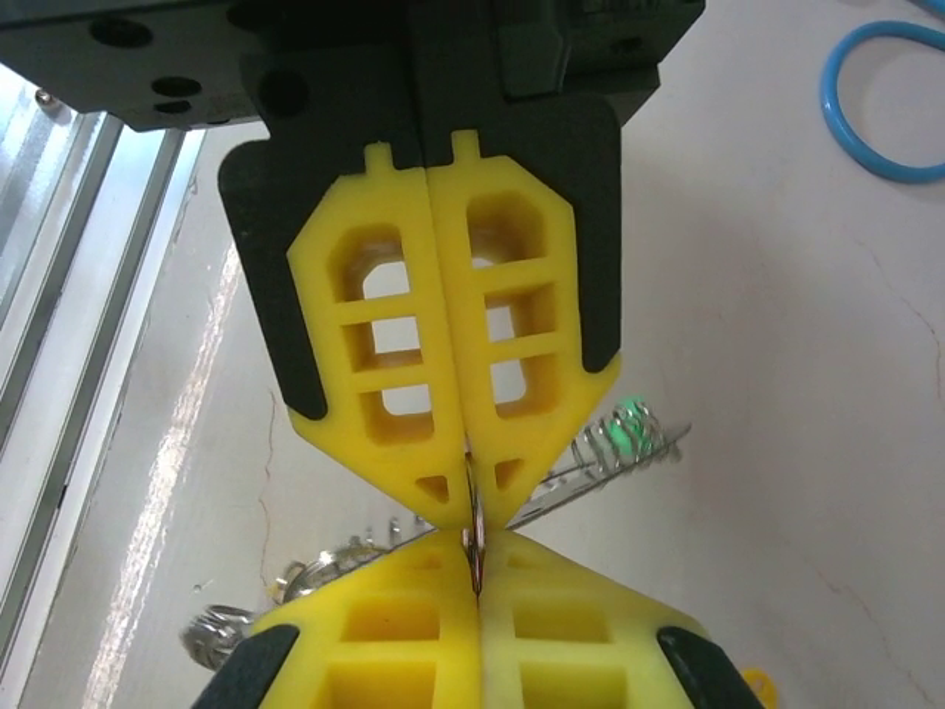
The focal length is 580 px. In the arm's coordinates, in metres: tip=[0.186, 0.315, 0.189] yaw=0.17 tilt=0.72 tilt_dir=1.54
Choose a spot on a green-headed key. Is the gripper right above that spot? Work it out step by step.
Green-headed key: pixel (635, 429)
Going straight down, the gripper lands at: (410, 518)
Offset right in the image ≈ 0.109 m
Offset up in the image ≈ 0.042 m
Image right, in the arm's axes = (cos(yaw), sin(yaw)) = (cos(0.17), sin(0.17)) = (0.986, 0.169)
Image up, in the arm's axes = (-sin(yaw), cos(yaw)) = (-0.169, 0.986)
Move = offset right × image right + offset up × image up = 0.109 × (0.986, 0.169) + 0.042 × (-0.169, 0.986) = (0.100, 0.060) m
Goal = tip + move = (0.186, 0.315) + (0.100, 0.060) = (0.286, 0.375) m
Distance to move = √(0.100² + 0.060²) = 0.117 m
Lined up (within 0.02 m)? 0.117 ≥ 0.02, so no
